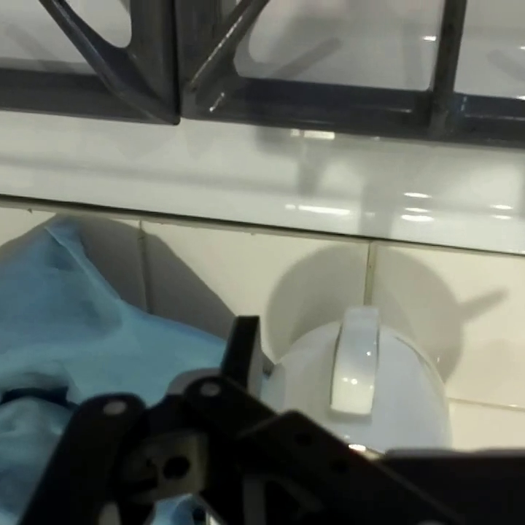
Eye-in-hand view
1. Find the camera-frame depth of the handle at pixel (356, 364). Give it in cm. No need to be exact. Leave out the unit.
16
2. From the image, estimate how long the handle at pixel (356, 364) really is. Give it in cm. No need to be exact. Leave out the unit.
3
